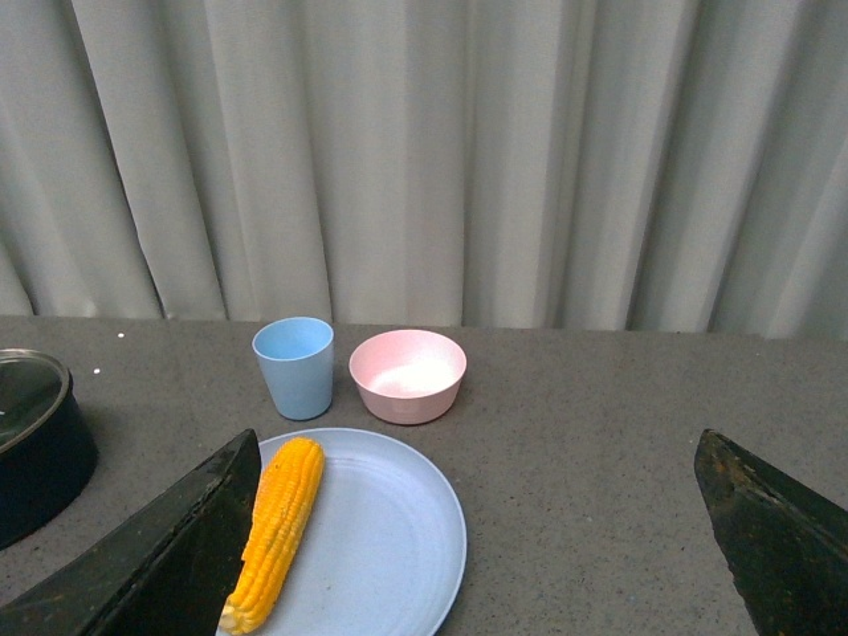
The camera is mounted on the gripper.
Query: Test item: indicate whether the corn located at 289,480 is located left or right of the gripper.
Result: Left, judging by the image.
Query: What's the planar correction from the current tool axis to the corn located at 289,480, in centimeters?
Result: Move the gripper 11.3 cm left and 23.7 cm down.
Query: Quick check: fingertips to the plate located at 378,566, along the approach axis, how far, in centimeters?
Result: Looks like 16.8 cm.
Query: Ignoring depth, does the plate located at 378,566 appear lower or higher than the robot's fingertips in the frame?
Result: The plate located at 378,566 is lower in the frame.
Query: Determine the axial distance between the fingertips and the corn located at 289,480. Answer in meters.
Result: 0.214 m ahead.
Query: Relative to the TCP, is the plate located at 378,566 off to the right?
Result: No
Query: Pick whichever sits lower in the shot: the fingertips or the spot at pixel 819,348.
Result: The fingertips are lower in the shot.
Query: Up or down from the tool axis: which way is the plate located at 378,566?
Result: Move down.
